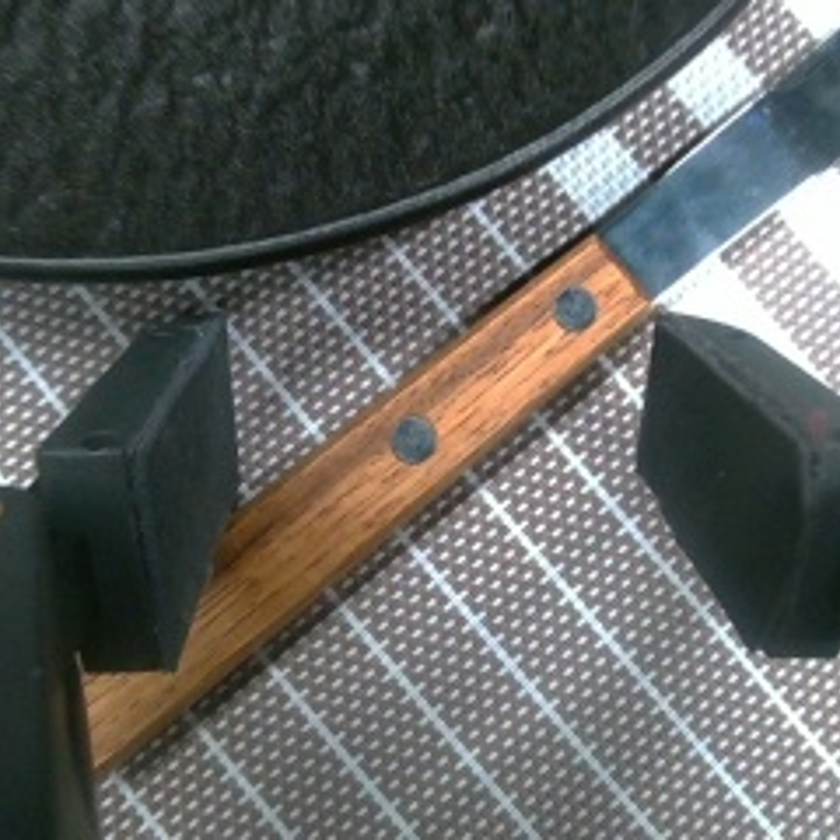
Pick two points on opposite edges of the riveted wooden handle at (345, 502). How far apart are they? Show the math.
Real span ≈ 1.8 cm
Opposite edges: (310, 460), (380, 543)
Span in pixels = √((380 - 310)² + (543 - 460)²) = 109 px
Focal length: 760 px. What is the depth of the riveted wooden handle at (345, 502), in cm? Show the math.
Depth = focal length × real span / span in pixels = 760 × 1.8 / 109 = 12.6 cm
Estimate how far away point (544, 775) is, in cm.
13.0
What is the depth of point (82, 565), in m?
0.076
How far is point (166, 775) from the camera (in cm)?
12.7
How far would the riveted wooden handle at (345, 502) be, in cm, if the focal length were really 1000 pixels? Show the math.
Depth = focal length × real span / span in pixels = 1000 × 1.8 / 109 = 16.5 cm
